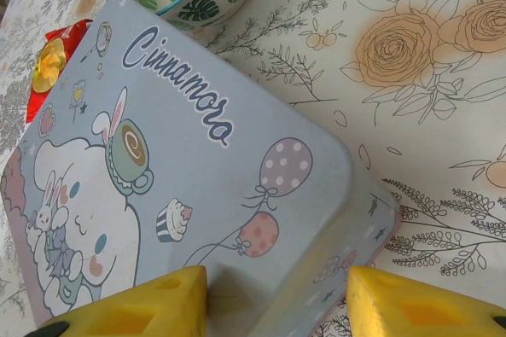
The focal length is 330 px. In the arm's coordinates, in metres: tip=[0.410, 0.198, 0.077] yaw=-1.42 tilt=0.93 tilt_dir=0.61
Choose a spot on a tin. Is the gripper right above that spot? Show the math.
Tin: pixel (196, 183)
Spot straight below the gripper: (279, 283)
Error right in the picture ≈ -0.024 m
Error up in the picture ≈ 0.030 m
Picture right, in the arm's axes = (cos(yaw), sin(yaw)) = (cos(-1.42), sin(-1.42)) = (0.150, -0.989)
Picture up, in the arm's axes = (-sin(yaw), cos(yaw)) = (0.989, 0.150)
Move = error right × picture right + error up × picture up = -0.024 × (0.150, -0.989) + 0.030 × (0.989, 0.150) = (0.026, 0.028) m
New position = tip + move = (0.410, 0.198) + (0.026, 0.028) = (0.436, 0.226) m
Length of the move = √(0.026² + 0.028²) = 0.038 m
Lined up (within 0.02 m)? 0.038 ≥ 0.02, so no
